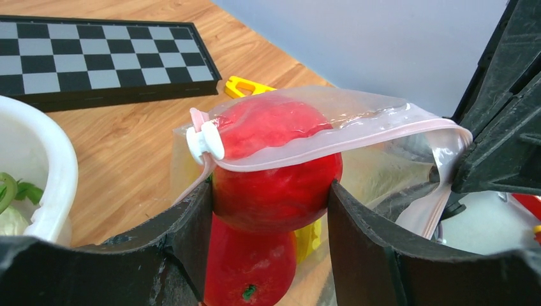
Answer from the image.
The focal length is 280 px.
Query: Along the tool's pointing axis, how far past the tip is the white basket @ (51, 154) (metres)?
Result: 0.048 m
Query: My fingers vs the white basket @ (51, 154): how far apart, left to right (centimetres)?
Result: left by 16.7 cm
